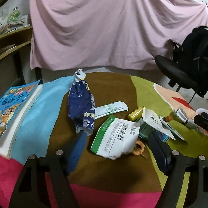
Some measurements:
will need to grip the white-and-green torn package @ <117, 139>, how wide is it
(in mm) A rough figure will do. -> 51mm
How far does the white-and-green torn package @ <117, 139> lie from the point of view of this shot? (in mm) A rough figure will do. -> 121mm
